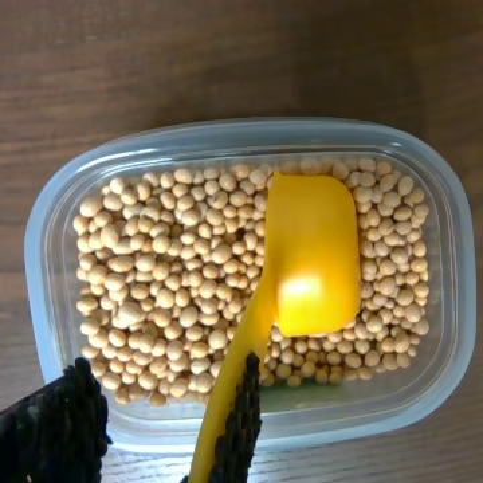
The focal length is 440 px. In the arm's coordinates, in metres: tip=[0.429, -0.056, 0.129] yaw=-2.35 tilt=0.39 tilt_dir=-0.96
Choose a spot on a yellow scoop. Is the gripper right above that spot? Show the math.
Yellow scoop: at (306, 294)
Spot straight below the gripper: (295, 328)
Gap right in the image: about 0.004 m
Gap up in the image: about 0.013 m
Image right, in the arm's axes = (cos(yaw), sin(yaw)) = (cos(-2.35), sin(-2.35)) = (-0.703, -0.711)
Image up, in the arm's axes = (-sin(yaw), cos(yaw)) = (0.711, -0.703)
Move = gap right * image right + gap up * image up = 0.004 * (-0.703, -0.711) + 0.013 * (0.711, -0.703) = (0.006, -0.012) m
New position = tip + move = (0.429, -0.056) + (0.006, -0.012) = (0.435, -0.068) m
Distance to move = sqrt(0.006^2 + (-0.012)^2) = 0.013 m
Lined up (within 0.02 m)? 0.013 < 0.02, so yes
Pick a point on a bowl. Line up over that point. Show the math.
Bowl: at (315, 415)
Spot straight below the gripper: (295, 328)
Gap right in the image: about 0.009 m
Gap up in the image: about -0.036 m
Image right, in the arm's axes = (cos(yaw), sin(yaw)) = (cos(-2.35), sin(-2.35)) = (-0.703, -0.711)
Image up, in the arm's axes = (-sin(yaw), cos(yaw)) = (0.711, -0.703)
Move = gap right * image right + gap up * image up = 0.009 * (-0.703, -0.711) + (-0.036) * (0.711, -0.703) = (-0.032, 0.019) m
New position = tip + move = (0.429, -0.056) + (-0.032, 0.019) = (0.397, -0.037) m
Distance to move = sqrt((-0.032)^2 + 0.019^2) = 0.037 m
Already lined up (within 0.02 m)? 0.037 >= 0.02, so no
